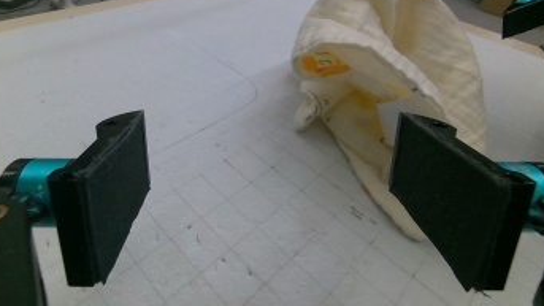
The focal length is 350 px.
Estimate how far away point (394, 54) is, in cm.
18.4
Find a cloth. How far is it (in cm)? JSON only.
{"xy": [384, 51], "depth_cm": 18.3}
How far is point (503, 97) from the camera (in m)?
0.327
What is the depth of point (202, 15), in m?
0.410
